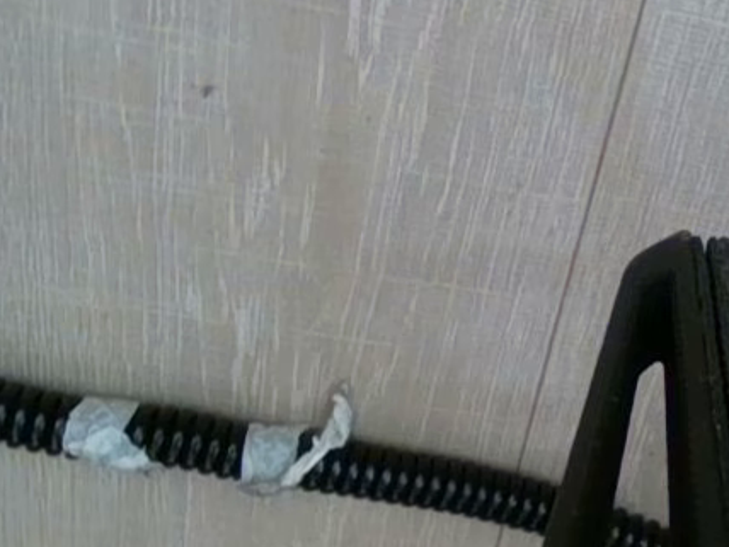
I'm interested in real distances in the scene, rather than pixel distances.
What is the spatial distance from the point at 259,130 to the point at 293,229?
0.035 meters

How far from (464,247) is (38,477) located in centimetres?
17.1

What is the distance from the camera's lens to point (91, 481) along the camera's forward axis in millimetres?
419

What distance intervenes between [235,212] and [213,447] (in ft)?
0.278

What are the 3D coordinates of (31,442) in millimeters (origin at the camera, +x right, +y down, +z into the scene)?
(-109, 57, 399)

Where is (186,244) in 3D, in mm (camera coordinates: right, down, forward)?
(-56, -9, 386)

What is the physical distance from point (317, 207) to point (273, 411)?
0.080m

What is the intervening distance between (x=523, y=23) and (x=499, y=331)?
110 millimetres

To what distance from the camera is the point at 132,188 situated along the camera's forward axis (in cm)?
37.9

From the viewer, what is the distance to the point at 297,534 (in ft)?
1.407

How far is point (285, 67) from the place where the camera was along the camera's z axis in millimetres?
364

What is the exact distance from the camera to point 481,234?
385 mm

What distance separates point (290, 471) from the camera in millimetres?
402

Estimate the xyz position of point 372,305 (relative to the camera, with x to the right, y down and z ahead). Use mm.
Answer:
(4, 12, 395)

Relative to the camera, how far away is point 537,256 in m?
0.388

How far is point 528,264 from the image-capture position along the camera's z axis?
15.33 inches

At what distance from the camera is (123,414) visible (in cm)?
40.2

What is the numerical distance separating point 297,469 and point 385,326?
60 mm
